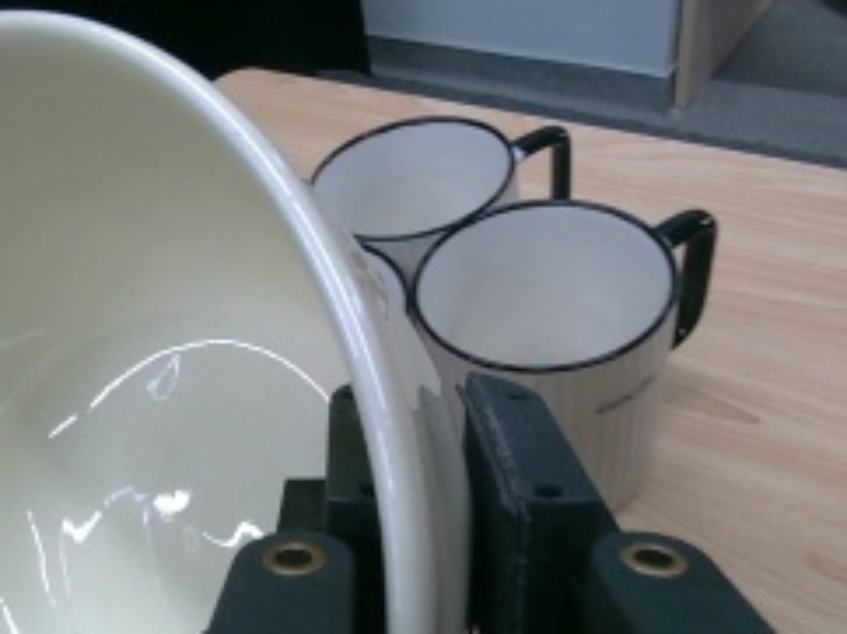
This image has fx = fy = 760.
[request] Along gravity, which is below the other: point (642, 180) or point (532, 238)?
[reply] Point (642, 180).
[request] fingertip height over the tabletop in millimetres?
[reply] 177 mm.
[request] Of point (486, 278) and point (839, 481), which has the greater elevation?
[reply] Point (486, 278).
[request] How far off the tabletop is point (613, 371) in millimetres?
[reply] 89 mm.
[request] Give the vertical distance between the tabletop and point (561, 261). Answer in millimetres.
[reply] 77 mm.
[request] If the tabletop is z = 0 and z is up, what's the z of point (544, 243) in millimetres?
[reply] 82 mm.
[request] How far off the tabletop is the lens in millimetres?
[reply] 265 mm.
